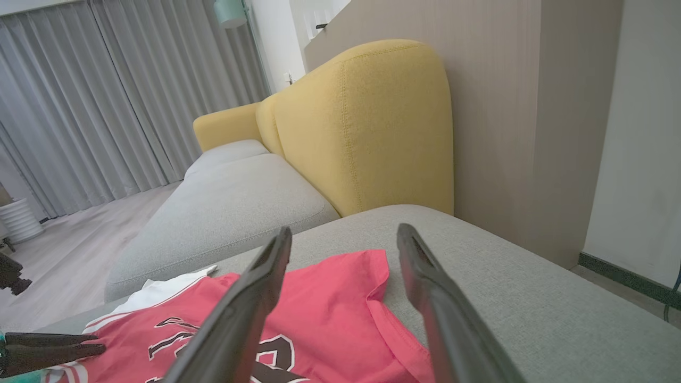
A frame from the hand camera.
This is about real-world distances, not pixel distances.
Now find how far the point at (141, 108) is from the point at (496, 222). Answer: 370.4 centimetres
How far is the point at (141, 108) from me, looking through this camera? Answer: 292.3 centimetres
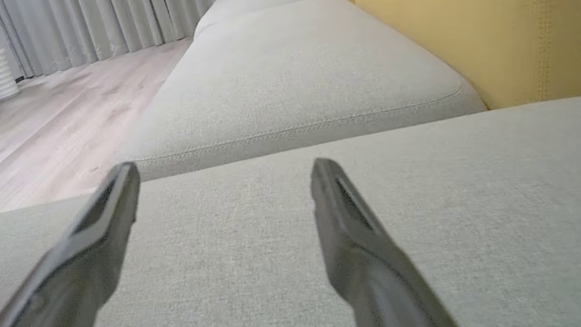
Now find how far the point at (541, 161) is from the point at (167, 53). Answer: 309.5 centimetres
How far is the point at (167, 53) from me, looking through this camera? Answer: 312.1 centimetres
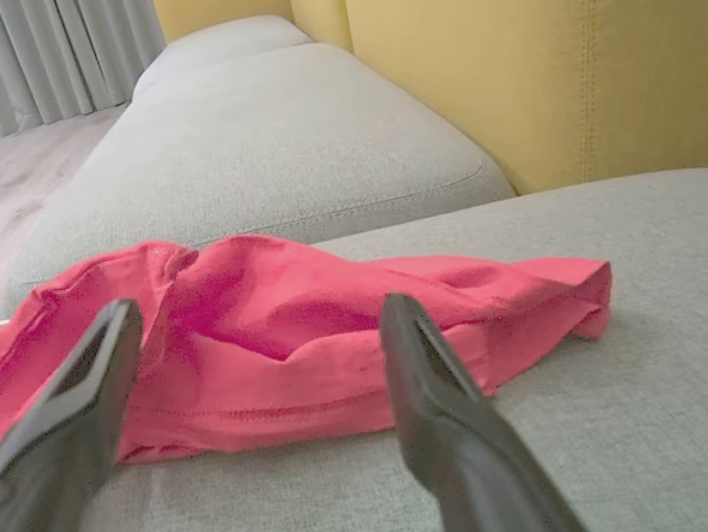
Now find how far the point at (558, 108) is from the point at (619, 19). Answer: 8.9 centimetres
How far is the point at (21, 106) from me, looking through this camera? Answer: 329.1 centimetres
